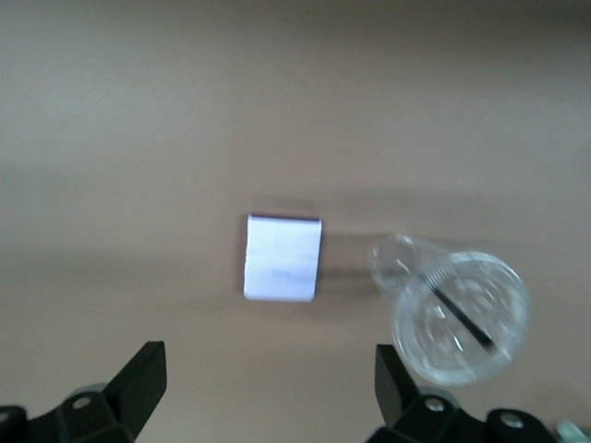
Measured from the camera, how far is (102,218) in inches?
13.99

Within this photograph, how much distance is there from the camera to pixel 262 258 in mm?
369

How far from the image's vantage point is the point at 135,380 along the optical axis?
4.79 inches

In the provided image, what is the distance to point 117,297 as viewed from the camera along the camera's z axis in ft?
1.223

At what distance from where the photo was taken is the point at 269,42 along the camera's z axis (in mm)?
338

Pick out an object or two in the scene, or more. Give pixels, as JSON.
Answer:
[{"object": "clear plastic cup", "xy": [452, 315]}]

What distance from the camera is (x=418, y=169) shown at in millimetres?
375

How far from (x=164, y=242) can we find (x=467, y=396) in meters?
0.405

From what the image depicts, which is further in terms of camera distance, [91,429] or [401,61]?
[401,61]

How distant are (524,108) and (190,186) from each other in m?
0.357

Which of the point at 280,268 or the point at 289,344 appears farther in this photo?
the point at 289,344

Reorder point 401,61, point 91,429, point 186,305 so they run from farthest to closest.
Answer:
1. point 186,305
2. point 401,61
3. point 91,429

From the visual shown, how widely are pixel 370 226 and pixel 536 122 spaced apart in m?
0.208

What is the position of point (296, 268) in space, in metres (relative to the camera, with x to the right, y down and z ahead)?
(-0.001, 0.047, 0.374)

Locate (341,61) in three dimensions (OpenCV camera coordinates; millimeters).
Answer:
(42, -158, 347)

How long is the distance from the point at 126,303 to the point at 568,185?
49.9 cm

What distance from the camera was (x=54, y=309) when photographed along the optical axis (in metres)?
0.369

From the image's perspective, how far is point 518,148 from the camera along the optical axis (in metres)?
0.380
